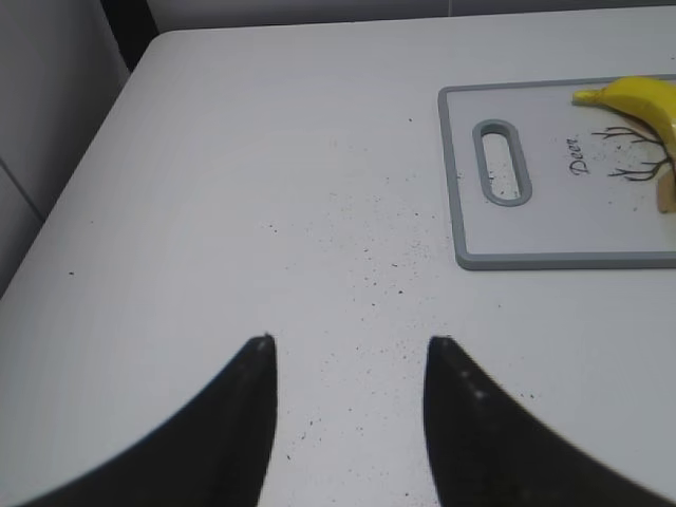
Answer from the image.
I need the distance from the fingertips to the cutting board at (559, 254).
=> 32 centimeters
